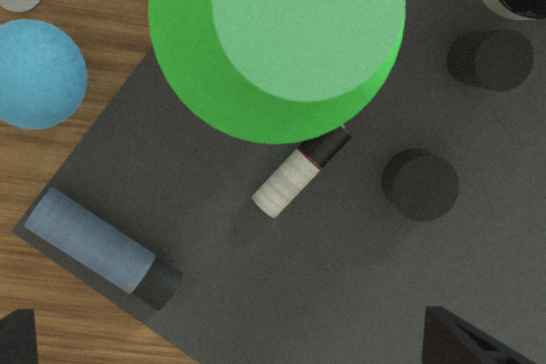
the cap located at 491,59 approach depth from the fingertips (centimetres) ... 13.1
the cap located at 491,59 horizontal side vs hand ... right
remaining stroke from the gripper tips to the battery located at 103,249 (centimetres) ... 14.1
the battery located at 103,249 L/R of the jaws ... left
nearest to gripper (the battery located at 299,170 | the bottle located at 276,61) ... bottle
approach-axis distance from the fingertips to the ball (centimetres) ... 11.8
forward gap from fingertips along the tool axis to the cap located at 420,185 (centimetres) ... 14.4
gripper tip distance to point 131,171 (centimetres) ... 16.7
